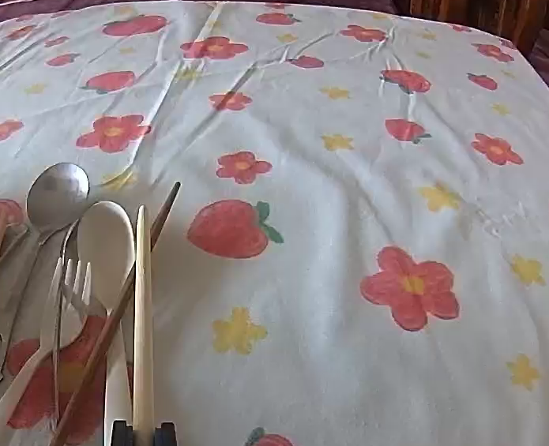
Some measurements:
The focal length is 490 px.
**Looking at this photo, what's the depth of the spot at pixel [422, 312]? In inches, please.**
9.6 in

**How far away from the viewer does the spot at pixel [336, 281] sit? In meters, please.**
0.256 m

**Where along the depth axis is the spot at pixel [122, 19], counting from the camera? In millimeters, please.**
579 mm

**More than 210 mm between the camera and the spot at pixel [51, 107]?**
yes

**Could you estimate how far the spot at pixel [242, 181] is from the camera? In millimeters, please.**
314 mm

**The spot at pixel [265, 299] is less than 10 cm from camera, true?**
no

